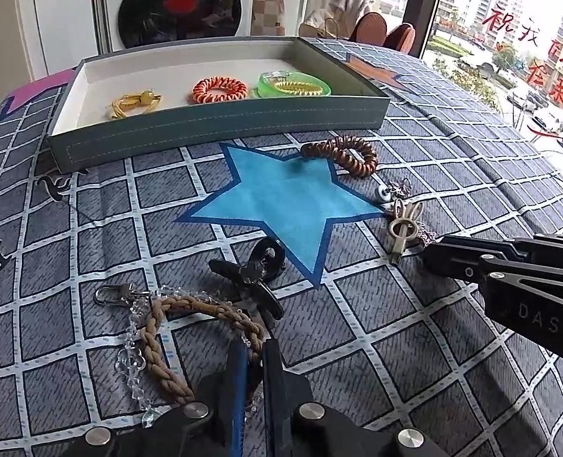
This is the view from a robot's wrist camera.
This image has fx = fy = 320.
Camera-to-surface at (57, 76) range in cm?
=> 34.3 cm.
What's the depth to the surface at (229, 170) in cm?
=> 21.5 cm.
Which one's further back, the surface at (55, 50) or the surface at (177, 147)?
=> The surface at (55, 50).
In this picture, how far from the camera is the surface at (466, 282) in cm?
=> 17.6 cm.
